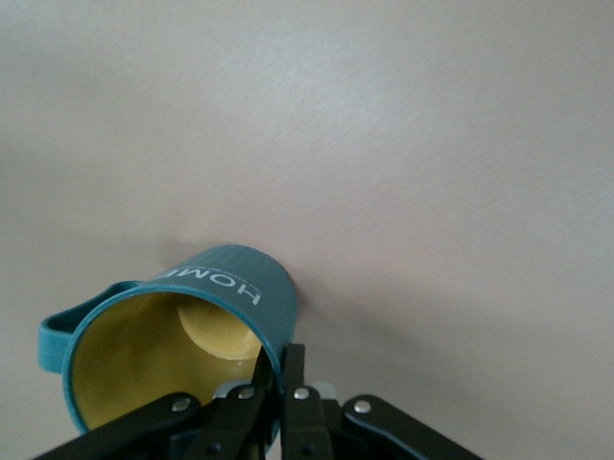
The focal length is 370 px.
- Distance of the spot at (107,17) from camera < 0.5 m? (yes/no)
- Yes.
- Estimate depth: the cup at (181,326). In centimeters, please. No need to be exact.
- 22 cm.
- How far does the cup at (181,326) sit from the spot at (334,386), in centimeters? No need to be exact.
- 10 cm.
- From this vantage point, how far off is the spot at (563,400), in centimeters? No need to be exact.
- 22 cm.
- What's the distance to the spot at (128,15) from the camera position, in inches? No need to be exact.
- 9 in.
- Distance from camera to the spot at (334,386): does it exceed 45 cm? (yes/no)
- No.
